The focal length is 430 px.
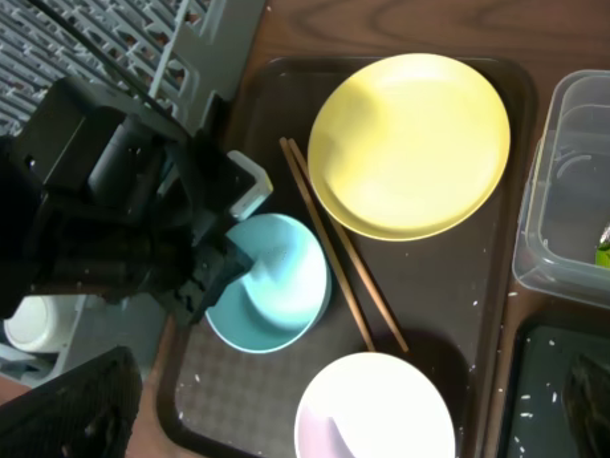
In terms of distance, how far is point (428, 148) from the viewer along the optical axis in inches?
15.51

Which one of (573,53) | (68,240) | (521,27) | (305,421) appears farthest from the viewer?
(521,27)

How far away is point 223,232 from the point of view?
0.34m

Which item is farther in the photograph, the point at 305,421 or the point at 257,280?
the point at 257,280

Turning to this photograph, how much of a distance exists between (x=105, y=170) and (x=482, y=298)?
28.7cm

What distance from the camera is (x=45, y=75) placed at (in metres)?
0.62

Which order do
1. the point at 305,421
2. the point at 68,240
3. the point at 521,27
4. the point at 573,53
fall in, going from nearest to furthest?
the point at 68,240
the point at 305,421
the point at 573,53
the point at 521,27

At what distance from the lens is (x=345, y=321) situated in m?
0.38

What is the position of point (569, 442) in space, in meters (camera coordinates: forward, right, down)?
(0.293, 0.192, 0.155)

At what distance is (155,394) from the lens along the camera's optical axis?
0.44m

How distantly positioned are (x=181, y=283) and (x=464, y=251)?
23.2cm

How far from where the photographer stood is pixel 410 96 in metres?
0.41

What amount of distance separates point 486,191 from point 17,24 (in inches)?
27.91

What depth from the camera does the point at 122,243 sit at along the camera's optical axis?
281 mm

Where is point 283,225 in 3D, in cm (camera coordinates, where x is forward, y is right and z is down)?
(40.7, -1.9, -0.4)

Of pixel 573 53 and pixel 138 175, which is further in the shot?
pixel 573 53

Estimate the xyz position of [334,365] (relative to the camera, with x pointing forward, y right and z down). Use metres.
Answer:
(0.330, 0.024, 0.105)

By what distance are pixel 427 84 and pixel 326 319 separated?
245 millimetres

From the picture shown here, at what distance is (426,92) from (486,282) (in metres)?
0.19

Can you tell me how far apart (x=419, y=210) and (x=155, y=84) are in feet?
0.89

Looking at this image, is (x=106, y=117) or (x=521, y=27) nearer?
(x=106, y=117)

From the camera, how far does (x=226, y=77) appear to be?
19.25 inches

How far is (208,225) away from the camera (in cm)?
32.6
